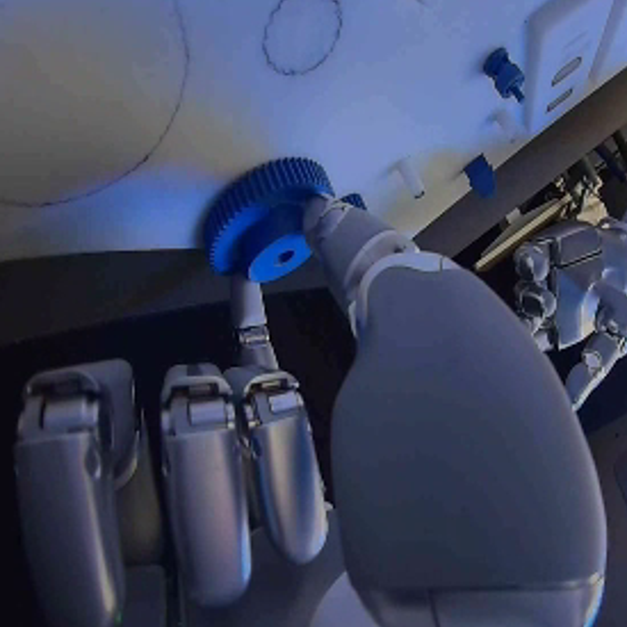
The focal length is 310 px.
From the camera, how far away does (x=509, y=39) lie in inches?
3.99

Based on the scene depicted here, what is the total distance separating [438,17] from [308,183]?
6.9 cm

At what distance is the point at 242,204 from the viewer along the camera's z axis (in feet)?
0.361

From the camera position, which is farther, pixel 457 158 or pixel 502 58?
pixel 457 158

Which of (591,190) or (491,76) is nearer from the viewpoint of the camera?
(491,76)

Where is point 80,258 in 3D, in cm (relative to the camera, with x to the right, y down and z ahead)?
(-9.1, -1.8, 10.1)

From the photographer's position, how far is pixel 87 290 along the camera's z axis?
0.388 ft

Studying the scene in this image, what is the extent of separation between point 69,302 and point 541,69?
0.248 m

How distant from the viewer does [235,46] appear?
6.7 cm

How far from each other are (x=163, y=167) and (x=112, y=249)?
1.39 inches

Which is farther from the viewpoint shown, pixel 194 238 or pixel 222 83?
pixel 194 238

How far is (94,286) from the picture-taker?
0.119 metres

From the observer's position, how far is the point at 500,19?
0.293 ft

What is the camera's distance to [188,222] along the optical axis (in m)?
0.115

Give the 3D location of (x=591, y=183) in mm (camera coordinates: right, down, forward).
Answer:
(1114, -444, 893)

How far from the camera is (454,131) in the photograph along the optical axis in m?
0.156

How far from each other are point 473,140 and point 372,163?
0.284 ft

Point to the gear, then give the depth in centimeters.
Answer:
[272, 220], 11.9 centimeters
